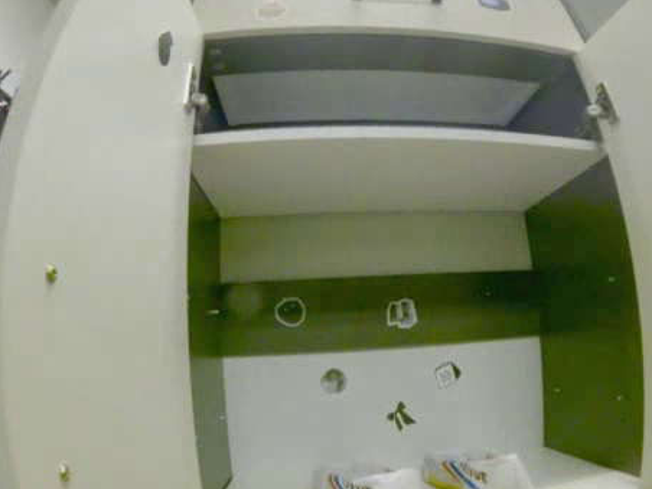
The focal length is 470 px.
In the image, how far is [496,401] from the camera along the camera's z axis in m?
0.68

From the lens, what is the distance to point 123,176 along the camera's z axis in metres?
0.29

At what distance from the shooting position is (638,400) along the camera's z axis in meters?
0.43

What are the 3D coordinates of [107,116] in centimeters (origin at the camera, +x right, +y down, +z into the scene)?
(-13.4, -9.4, 25.4)

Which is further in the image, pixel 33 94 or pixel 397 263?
pixel 397 263

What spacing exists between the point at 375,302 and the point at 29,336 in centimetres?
59.8

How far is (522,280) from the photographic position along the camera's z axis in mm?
741

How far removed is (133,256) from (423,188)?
475mm

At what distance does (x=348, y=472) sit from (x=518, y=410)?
351 mm

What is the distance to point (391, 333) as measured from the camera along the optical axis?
0.71 meters

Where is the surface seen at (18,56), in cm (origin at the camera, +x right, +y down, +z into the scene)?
(-147.5, -109.5, 170.4)

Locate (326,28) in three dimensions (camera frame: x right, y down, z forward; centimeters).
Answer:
(-0.2, -30.7, 51.7)

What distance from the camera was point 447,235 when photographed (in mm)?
759

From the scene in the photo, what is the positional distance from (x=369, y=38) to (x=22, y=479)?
0.59 m

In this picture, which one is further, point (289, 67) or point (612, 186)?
point (289, 67)

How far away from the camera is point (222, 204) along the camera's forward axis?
2.277 ft

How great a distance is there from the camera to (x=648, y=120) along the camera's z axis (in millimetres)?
411

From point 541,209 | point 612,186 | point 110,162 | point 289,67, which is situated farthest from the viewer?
point 541,209

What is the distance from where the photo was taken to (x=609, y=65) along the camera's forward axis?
46.3 centimetres

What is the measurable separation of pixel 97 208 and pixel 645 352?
1.799ft

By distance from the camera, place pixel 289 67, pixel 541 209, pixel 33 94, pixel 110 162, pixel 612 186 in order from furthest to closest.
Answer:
pixel 541 209
pixel 289 67
pixel 612 186
pixel 110 162
pixel 33 94

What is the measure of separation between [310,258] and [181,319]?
1.147 ft

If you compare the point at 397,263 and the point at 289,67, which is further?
the point at 397,263
